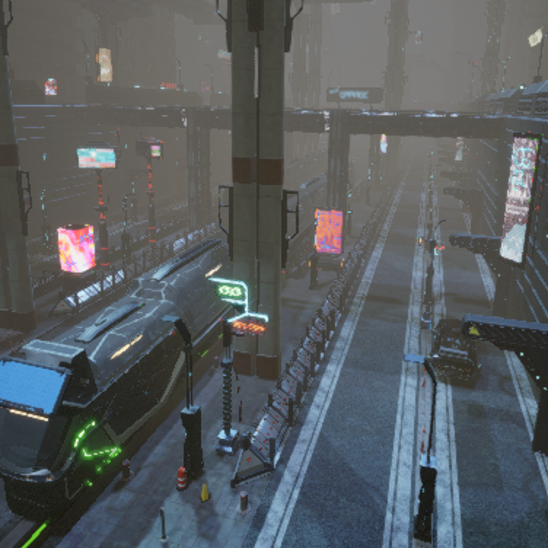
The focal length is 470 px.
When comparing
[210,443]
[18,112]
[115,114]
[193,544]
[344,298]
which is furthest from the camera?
[115,114]

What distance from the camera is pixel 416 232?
46.9 m

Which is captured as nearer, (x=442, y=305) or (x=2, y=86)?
(x=2, y=86)

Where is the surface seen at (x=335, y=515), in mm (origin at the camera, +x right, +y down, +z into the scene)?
(1964, 7321, 15617)

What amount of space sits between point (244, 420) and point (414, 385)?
803 cm

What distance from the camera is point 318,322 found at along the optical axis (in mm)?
26371

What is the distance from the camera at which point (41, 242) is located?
42300mm

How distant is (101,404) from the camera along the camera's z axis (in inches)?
626

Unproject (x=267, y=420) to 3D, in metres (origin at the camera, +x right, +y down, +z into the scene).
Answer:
(-0.21, 5.39, 18.69)

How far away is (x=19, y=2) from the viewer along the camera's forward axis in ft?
160

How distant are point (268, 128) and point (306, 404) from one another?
11703 millimetres

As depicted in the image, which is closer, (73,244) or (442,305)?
(442,305)

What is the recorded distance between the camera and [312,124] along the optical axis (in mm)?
37993

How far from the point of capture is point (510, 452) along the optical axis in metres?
18.1

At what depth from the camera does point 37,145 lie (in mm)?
41585

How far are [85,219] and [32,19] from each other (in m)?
24.5

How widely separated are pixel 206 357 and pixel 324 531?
12.6m

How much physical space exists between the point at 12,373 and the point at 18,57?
49.1m

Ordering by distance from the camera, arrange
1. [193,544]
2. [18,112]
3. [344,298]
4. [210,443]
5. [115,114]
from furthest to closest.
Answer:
1. [115,114]
2. [18,112]
3. [344,298]
4. [210,443]
5. [193,544]

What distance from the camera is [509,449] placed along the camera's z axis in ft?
59.8

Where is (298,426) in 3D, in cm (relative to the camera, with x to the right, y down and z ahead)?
(99, 584, 1946)

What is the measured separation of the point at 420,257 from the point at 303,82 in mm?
47663

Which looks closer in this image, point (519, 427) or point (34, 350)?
point (34, 350)
